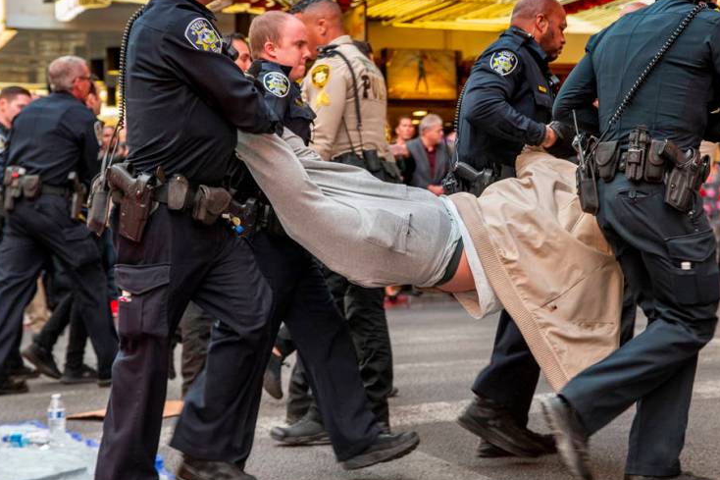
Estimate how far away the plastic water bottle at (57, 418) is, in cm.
625.0
